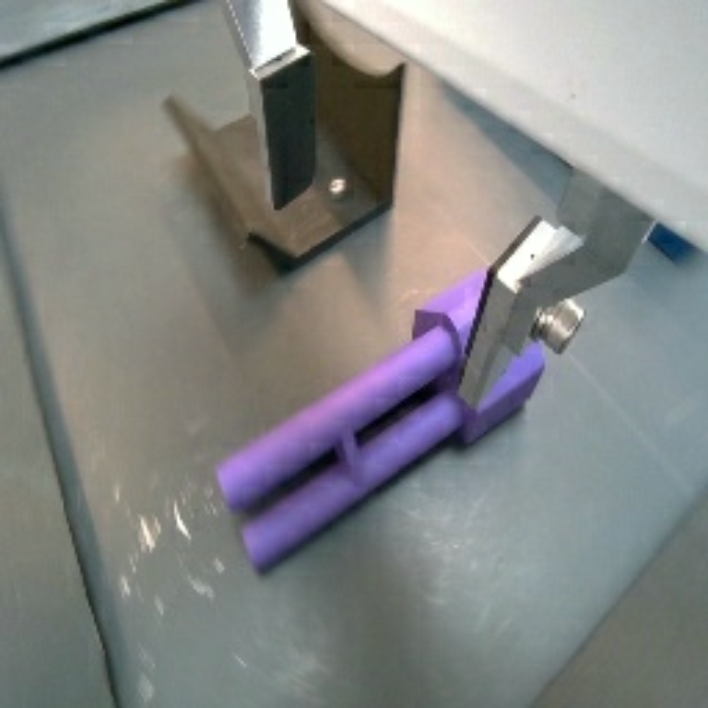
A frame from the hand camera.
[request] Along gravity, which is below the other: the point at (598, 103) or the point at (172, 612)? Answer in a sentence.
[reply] The point at (172, 612) is lower.
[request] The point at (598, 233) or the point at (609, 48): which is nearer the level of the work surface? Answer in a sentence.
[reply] It's the point at (598, 233).
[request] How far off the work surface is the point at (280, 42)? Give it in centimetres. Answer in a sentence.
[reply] It's 13 centimeters up.
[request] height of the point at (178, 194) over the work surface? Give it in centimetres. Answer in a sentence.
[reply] Its height is 0 centimeters.
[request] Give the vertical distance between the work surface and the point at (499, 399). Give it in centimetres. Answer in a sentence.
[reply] It's 3 centimeters up.
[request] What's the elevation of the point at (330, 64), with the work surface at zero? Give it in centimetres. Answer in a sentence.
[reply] Its height is 5 centimeters.
